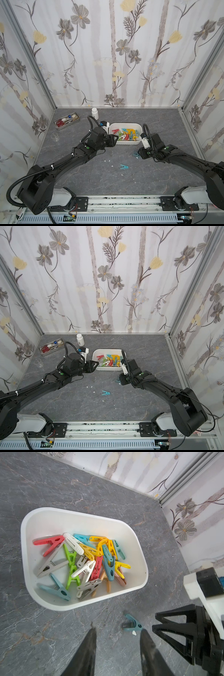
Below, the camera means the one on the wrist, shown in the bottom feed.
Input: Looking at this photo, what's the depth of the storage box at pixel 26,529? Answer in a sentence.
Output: It's 18.4 centimeters away.
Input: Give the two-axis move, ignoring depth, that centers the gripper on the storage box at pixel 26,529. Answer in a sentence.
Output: That's 13.4 centimeters left and 4.6 centimeters up.
